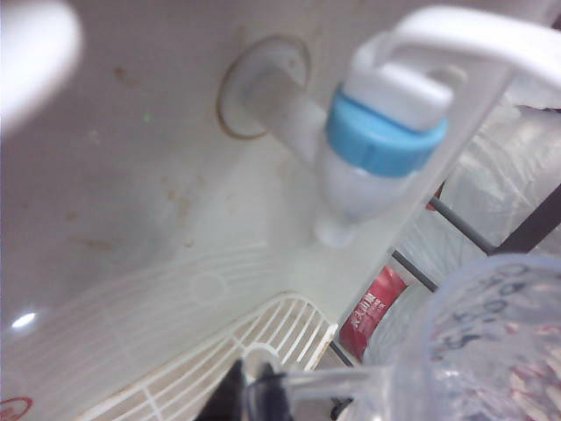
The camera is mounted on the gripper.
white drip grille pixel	264,338
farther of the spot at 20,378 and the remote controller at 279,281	not in frame
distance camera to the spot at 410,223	190 millimeters
